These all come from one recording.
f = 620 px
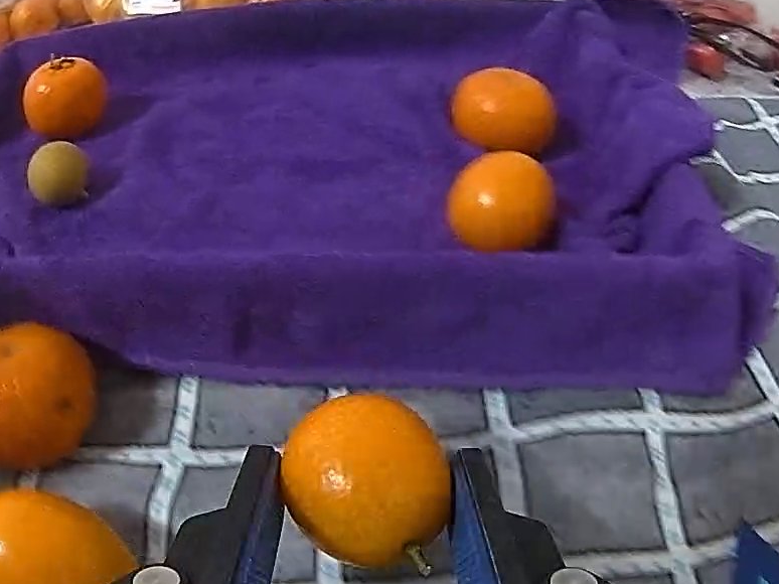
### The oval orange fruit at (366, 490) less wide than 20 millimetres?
no

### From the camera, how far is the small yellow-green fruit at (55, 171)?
The camera is 217 millimetres from the small yellow-green fruit at (55, 171).

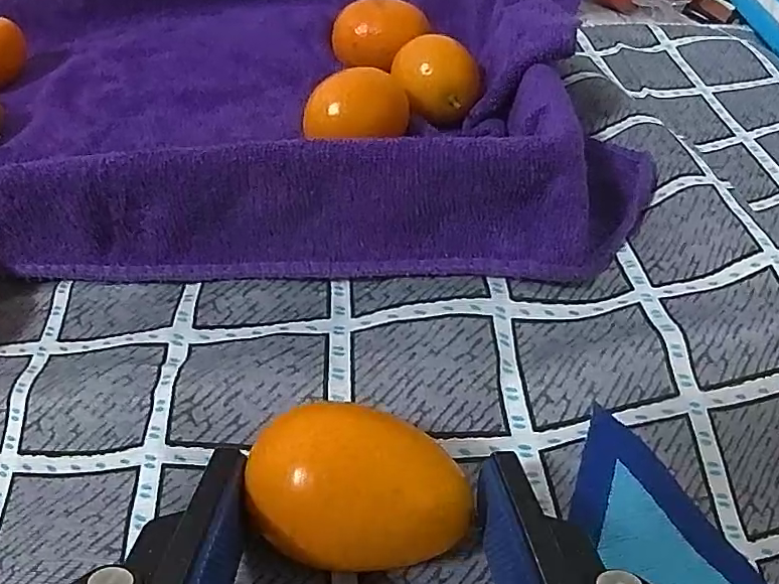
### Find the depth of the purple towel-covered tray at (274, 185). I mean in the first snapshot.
Roughly 225 millimetres from the viewpoint.

